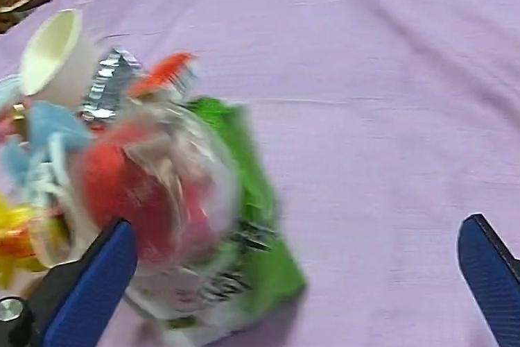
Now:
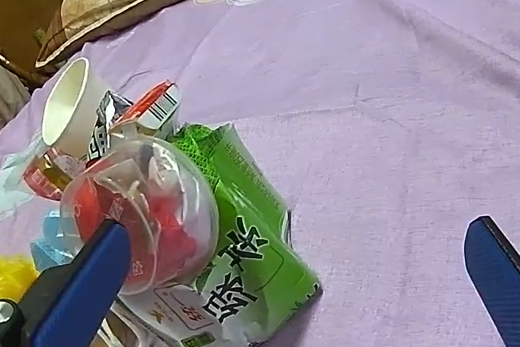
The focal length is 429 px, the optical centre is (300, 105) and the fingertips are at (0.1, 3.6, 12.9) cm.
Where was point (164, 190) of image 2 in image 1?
[196, 173]
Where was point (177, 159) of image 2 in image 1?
[208, 140]
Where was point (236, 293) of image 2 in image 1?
[232, 281]
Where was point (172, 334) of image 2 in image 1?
[157, 315]
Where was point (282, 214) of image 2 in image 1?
[275, 201]
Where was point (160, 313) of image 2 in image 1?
[150, 292]
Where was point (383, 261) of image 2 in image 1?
[376, 256]
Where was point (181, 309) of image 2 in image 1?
[173, 291]
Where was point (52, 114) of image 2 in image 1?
[32, 65]
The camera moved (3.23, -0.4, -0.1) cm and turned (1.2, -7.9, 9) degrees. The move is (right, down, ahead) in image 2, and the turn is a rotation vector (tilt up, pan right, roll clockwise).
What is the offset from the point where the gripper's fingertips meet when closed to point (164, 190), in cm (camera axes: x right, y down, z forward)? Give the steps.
Same point in image 1: (196, 173)
Lens distortion: small
With the camera's turn undone = (196, 173) rotated by (-1.2, 7.9, -9) degrees = (269, 191)
Parallax in x = 269 - 164 = 105 px
Pixels from centre = 269 - 300 = -31 px
Depth = (focal length * move right - pixels from centre * move ahead) / parallax = (429 * 3.23 - (-31) * (-0.1)) / 105 = (1385.67 - 3.1) / 105 = 1382.57 / 105 = 13.2 cm
Right of the camera ≈ -4.4 cm
Down from the camera ≈ 2.7 cm
From the fingertips = (right, down, depth) - fingertips = (-4.4, 2.7, 13.2) - (0.1, 3.6, 12.9) = (-4.5, -0.9, 0.3) cm
If I closed now, would that point be between the fingertips? maybe
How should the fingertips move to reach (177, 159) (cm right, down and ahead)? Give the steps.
Same point in image 1: (208, 140)
Lens distortion: small
With the camera's turn undone = (208, 140) rotated by (-1.2, 7.9, -9) degrees = (275, 157)
Parallax in x = 275 - 177 = 98 px
Pixels from centre = 275 - 300 = -25 px
Depth = (focal length * move right - pixels from centre * move ahead) / parallax = (429 * 3.23 - (-25) * (-0.1)) / 98 = (1385.67 - 2.5) / 98 = 1383.17 / 98 = 14.1 cm
Right of the camera ≈ -4.2 cm
Down from the camera ≈ 1.9 cm
From the fingertips = (right, down, depth) - fingertips = (-4.2, 1.9, 14.1) - (0.1, 3.6, 12.9) = (-4.3, -1.7, 1.2) cm
If I closed now, would that point be between the fingertips? no
